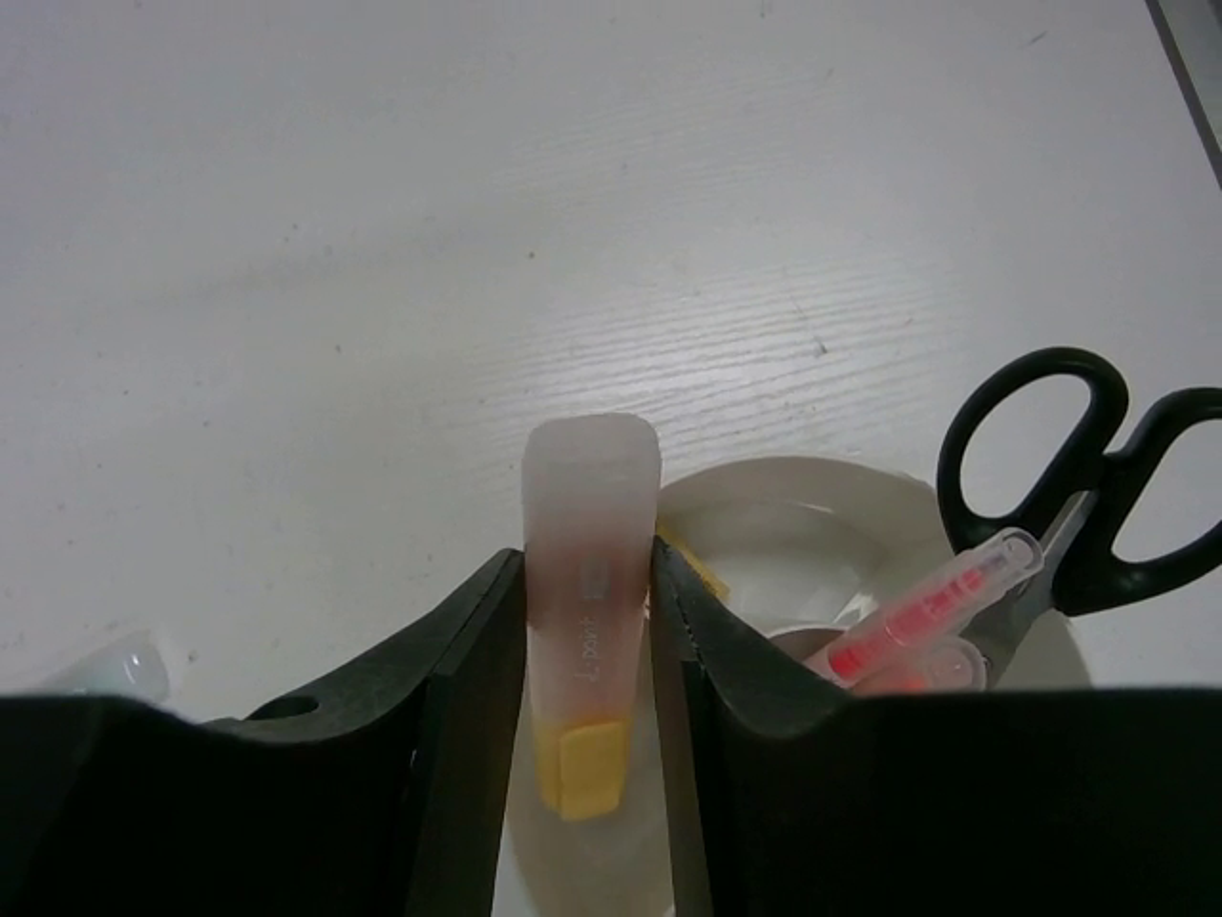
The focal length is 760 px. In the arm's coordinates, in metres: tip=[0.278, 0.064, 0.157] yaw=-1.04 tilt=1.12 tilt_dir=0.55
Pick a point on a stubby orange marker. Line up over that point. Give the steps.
Stubby orange marker: pixel (592, 535)
Spot straight below the gripper: (588, 561)
Error right in the picture: about 0.002 m
Error up in the picture: about 0.003 m
Picture right, in the arm's axes = (cos(yaw), sin(yaw)) = (cos(-1.04), sin(-1.04)) = (0.506, -0.862)
Picture up, in the arm's axes = (-sin(yaw), cos(yaw)) = (0.862, 0.506)
Move = error right * picture right + error up * picture up = 0.002 * (0.506, -0.862) + 0.003 * (0.862, 0.506) = (0.004, 0.000) m
New position = tip + move = (0.278, 0.064) + (0.004, 0.000) = (0.282, 0.064) m
Length of the move = sqrt(0.004^2 + 0.000^2) = 0.004 m
Lined up already (within 0.02 m)? 0.004 < 0.02, so yes
